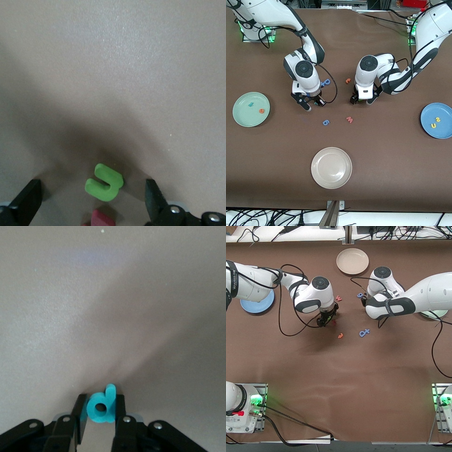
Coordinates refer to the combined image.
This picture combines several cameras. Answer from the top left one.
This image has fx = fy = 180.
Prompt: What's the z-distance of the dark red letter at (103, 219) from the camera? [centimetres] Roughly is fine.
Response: 15 cm.

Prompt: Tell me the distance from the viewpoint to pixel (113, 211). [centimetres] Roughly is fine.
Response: It's roughly 15 cm from the lens.

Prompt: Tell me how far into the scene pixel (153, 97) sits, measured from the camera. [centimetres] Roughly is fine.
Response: 14 cm.

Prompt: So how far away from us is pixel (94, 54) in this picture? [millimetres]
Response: Close to 132 mm.

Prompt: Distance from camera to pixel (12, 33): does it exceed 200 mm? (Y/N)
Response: N

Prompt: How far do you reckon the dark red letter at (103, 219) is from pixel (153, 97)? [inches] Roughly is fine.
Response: Around 4 in.

